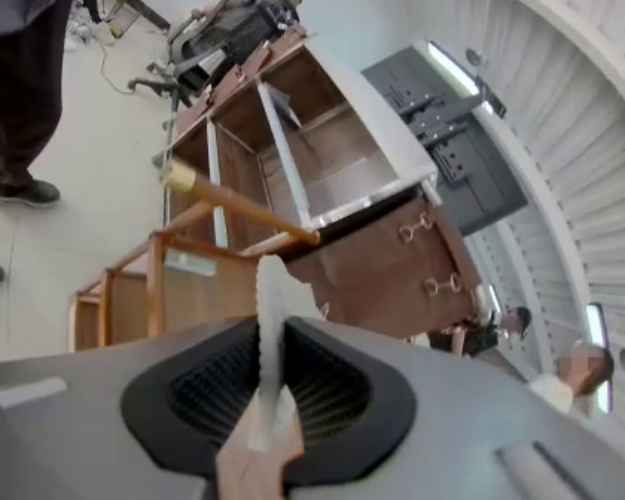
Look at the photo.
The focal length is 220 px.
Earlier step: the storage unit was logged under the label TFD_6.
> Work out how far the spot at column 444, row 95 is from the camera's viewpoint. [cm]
102.2
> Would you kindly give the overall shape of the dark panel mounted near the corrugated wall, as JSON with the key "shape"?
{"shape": "rectangular"}
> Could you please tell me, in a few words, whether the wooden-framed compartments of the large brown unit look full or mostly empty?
Mostly empty
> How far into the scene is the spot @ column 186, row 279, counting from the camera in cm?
31.8
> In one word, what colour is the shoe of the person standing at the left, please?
Black
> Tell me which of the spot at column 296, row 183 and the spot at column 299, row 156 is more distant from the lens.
spot at column 299, row 156
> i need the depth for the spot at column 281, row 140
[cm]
64.9
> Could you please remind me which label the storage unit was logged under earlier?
TFD_6
